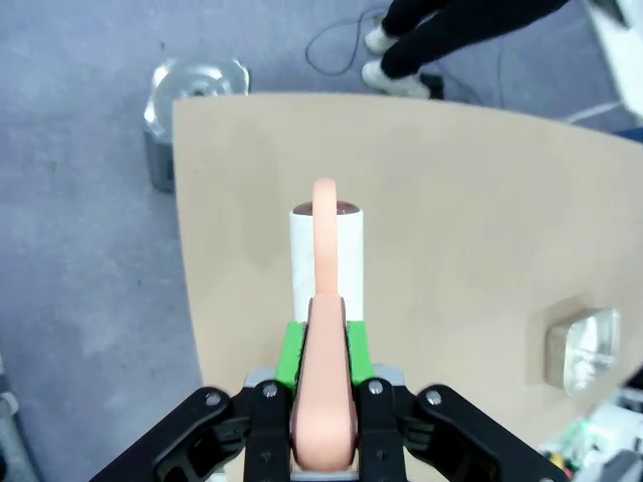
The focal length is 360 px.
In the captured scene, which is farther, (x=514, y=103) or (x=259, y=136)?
(x=514, y=103)

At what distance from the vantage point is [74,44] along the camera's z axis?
1.039m

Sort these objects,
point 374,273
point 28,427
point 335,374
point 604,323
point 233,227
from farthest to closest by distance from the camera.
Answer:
point 28,427 > point 604,323 > point 374,273 > point 233,227 > point 335,374

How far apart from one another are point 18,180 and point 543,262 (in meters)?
1.536

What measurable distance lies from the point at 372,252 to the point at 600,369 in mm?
518

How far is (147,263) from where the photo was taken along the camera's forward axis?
1124mm

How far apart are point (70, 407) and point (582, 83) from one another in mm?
3483

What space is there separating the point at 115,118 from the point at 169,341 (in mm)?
804

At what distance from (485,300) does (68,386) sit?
1305 millimetres

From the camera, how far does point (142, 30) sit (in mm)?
1129

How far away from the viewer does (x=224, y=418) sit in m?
0.098

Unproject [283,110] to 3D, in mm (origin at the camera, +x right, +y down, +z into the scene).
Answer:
(-42, -156, 400)

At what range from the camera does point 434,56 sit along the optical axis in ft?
3.591

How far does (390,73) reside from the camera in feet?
4.280

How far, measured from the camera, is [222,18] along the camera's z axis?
4.040ft

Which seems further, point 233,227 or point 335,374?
point 233,227

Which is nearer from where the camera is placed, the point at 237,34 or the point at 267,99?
the point at 267,99

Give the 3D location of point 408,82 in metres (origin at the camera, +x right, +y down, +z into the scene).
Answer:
(0.360, -0.670, 1.365)

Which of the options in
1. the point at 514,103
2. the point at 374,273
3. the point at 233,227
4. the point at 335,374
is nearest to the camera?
the point at 335,374

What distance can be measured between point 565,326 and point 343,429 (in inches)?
21.99

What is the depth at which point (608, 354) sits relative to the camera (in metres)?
0.526

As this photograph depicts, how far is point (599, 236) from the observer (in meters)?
0.588

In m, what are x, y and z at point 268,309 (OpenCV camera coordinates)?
(-0.055, 0.068, 0.387)
